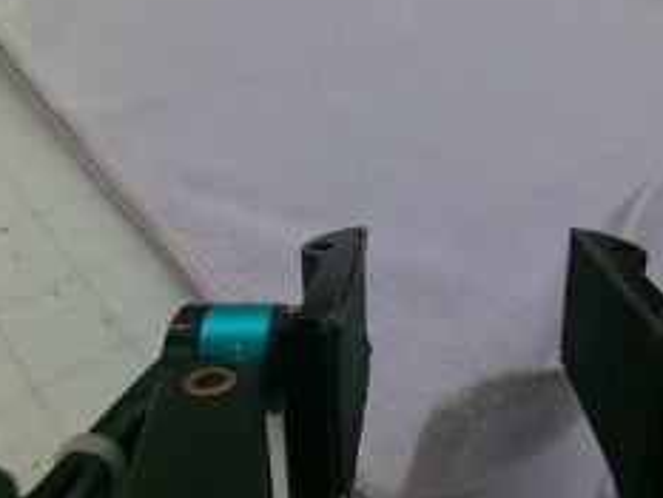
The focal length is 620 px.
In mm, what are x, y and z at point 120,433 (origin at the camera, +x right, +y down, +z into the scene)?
(-23, 20, 70)

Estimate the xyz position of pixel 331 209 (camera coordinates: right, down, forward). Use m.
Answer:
(0.001, -0.011, 0.180)

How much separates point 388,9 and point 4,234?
0.183 m

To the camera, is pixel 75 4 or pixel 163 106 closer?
pixel 163 106

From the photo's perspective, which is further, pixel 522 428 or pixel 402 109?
pixel 402 109

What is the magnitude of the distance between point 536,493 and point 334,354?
63mm

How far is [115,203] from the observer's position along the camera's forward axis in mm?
174

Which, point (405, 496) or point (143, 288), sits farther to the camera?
point (143, 288)

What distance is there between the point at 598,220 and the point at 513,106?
63 mm

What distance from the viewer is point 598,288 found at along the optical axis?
0.087 meters

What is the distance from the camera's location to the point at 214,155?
0.192 metres

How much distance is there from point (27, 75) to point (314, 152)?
0.306 feet

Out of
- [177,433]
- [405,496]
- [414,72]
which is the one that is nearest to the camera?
[177,433]

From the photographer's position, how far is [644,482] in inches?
2.81

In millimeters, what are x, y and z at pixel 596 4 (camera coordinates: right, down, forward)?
(137, -127, 305)

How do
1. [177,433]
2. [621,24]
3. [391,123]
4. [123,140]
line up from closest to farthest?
[177,433] → [123,140] → [391,123] → [621,24]

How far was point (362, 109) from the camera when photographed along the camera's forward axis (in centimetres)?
21.7

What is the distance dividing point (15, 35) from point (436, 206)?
0.154m

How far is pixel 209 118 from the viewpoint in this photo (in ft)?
0.670

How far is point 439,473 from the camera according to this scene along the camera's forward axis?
102 mm

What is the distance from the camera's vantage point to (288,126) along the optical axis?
0.206 meters

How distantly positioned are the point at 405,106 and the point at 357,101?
17 mm

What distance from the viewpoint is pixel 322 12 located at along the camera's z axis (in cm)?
26.3
